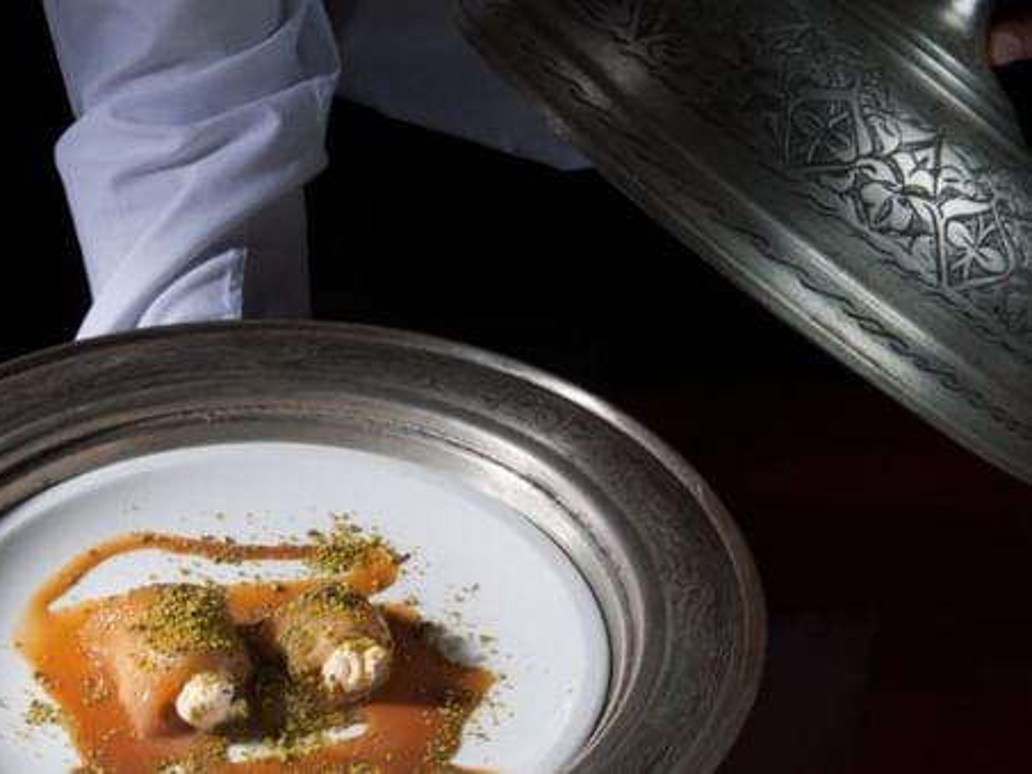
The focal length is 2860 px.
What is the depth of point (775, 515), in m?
1.06
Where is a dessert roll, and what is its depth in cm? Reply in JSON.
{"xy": [172, 656], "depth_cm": 88.4}
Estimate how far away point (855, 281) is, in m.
0.83
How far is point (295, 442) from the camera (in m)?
1.00
